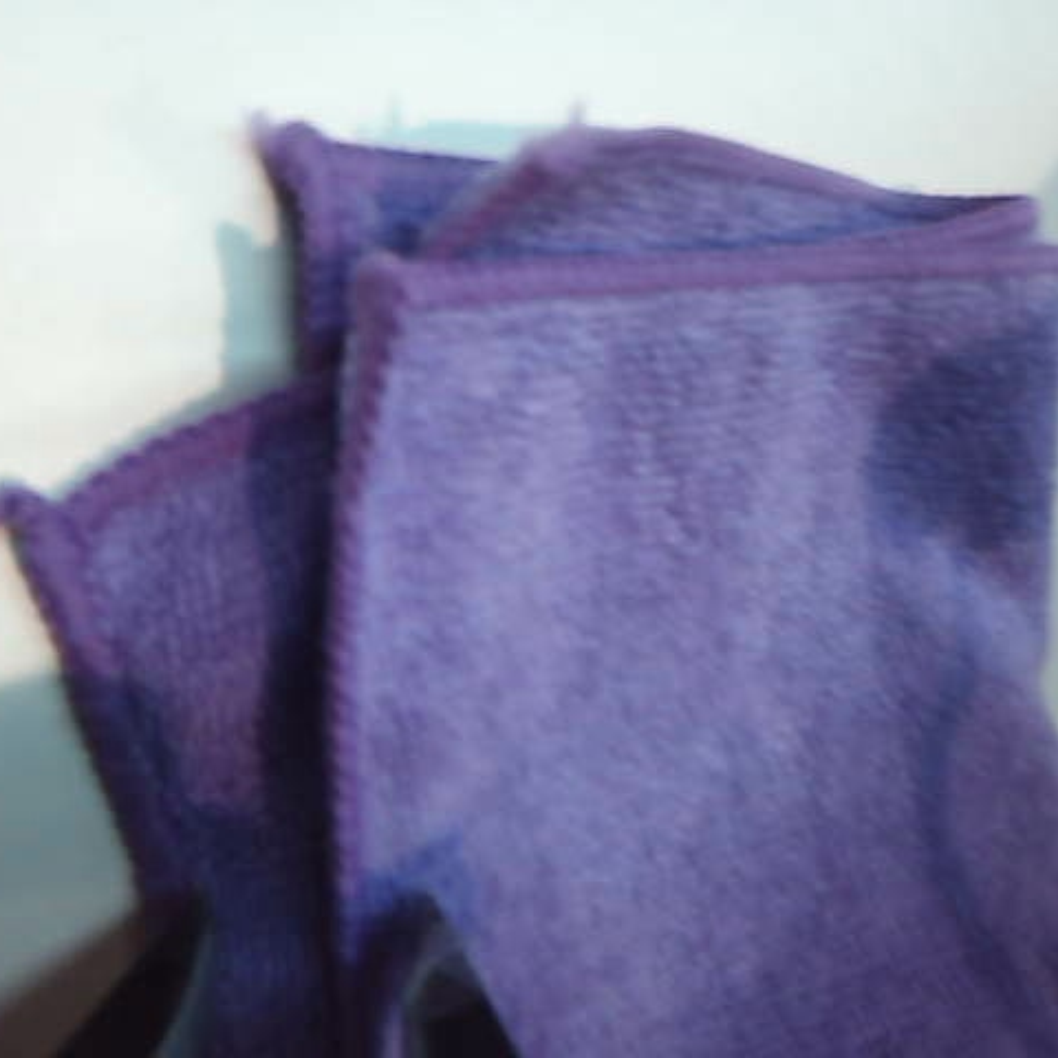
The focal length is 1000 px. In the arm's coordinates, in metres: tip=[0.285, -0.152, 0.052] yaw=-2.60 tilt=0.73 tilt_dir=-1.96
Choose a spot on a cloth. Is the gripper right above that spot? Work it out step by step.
Cloth: pixel (657, 620)
Spot straight below the gripper: (239, 870)
Gap right in the picture ≈ 0.061 m
Gap up in the picture ≈ 0.023 m
Picture right, in the arm's axes = (cos(yaw), sin(yaw)) = (cos(-2.60), sin(-2.60)) = (-0.857, -0.516)
Picture up, in the arm's axes = (-sin(yaw), cos(yaw)) = (0.516, -0.857)
Move = gap right × picture right + gap up × picture up = 0.061 × (-0.857, -0.516) + 0.023 × (0.516, -0.857) = (-0.040, -0.051) m
New position = tip + move = (0.285, -0.152) + (-0.040, -0.051) = (0.245, -0.203) m
Length of the move = √((-0.040)² + (-0.051)²) = 0.065 m
Lined up (within 0.02 m)? 0.065 ≥ 0.02, so no
